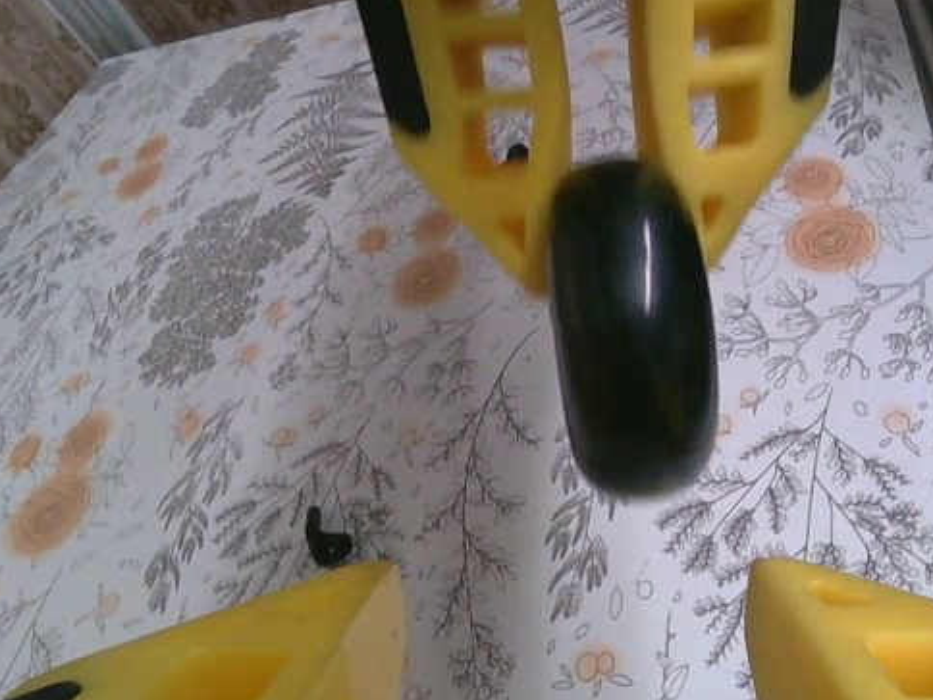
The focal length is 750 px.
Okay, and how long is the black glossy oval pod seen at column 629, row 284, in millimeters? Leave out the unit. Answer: 46
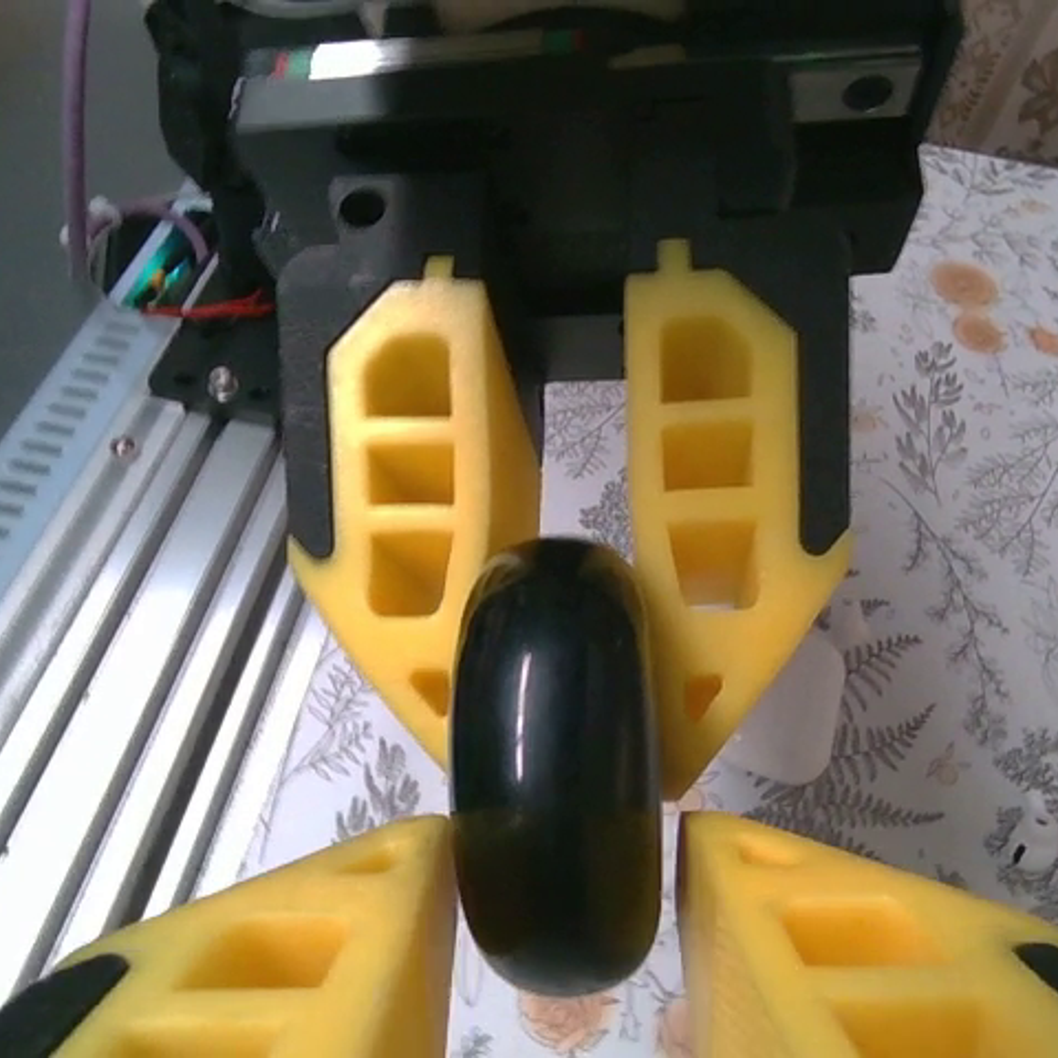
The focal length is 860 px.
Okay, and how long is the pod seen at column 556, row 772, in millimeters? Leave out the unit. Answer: 44
